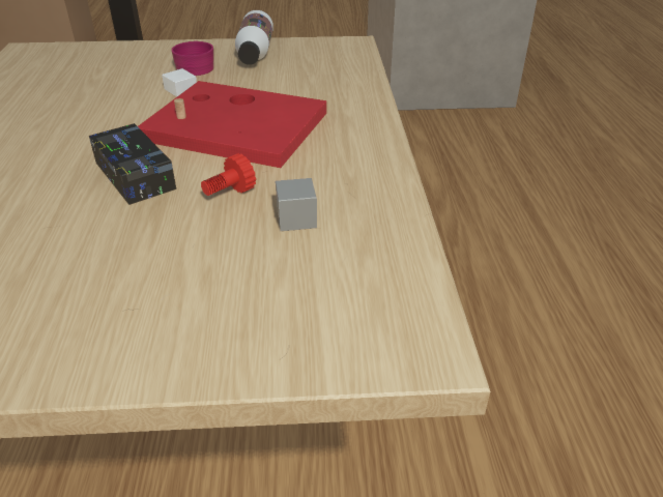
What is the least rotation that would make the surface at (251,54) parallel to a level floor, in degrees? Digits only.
89
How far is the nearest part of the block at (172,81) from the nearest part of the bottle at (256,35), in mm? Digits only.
82
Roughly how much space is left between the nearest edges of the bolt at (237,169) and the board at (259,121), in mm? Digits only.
39
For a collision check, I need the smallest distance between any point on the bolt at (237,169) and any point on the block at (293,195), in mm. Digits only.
37
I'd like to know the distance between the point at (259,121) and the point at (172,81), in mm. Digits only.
167
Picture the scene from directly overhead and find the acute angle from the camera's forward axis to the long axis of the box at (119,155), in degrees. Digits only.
35
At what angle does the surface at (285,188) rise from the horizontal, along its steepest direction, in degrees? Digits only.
0
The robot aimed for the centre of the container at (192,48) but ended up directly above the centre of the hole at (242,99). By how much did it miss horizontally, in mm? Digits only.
167
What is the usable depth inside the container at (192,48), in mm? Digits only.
23
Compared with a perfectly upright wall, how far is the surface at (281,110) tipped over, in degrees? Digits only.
90
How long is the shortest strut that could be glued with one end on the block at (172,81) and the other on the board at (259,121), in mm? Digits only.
7
